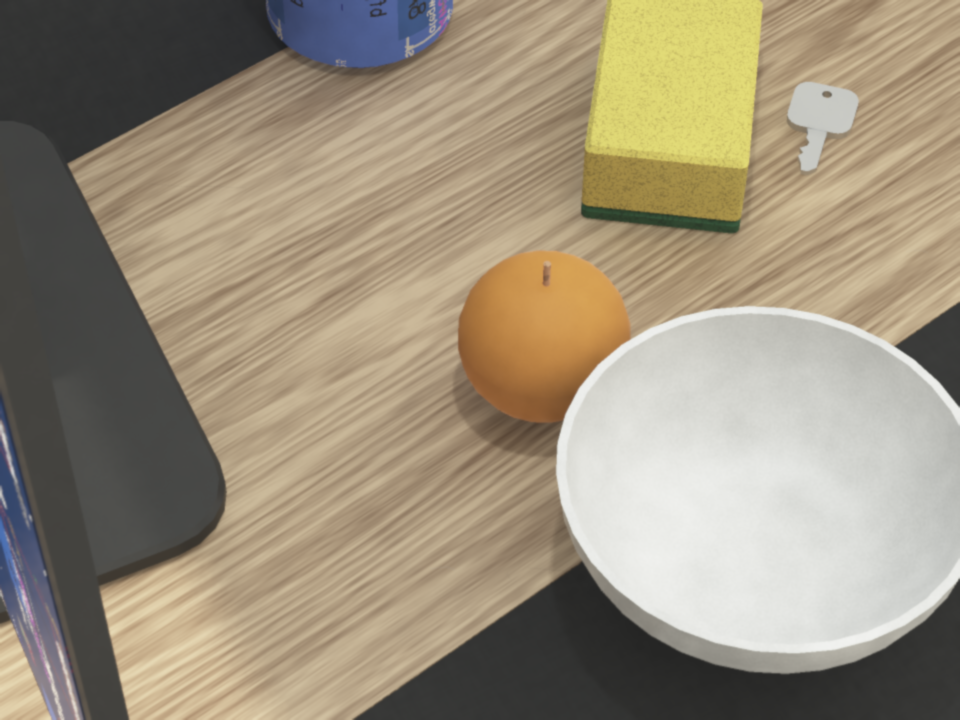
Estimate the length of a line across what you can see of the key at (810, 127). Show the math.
Physical size ≈ 2.3 cm
Endpoints: (787, 122), (844, 136)
Size in the image = √((844 − 787)² + (136 − 122)²) = 59 px
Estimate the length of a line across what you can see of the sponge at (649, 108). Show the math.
Physical size ≈ 6.0 cm
Endpoints: (591, 103), (752, 117)
Size in the image = √((752 − 591)² + (117 − 103)²) = 162 px
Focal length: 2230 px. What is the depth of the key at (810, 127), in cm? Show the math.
Distance = focal length × physical size / size in the image = 2230 × 2.3 / 59 = 86.9 cm
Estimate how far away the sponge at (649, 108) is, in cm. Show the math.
Distance = focal length × physical size / size in the image = 2230 × 6.0 / 162 = 82.6 cm
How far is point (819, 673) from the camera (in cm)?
72.4
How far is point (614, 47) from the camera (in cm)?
85.4
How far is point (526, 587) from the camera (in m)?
0.74
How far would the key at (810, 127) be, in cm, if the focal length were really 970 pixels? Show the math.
Distance = focal length × physical size / size in the image = 970 × 2.3 / 59 = 37.8 cm
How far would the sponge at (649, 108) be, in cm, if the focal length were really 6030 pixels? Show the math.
Distance = focal length × physical size / size in the image = 6030 × 6.0 / 162 = 223.3 cm
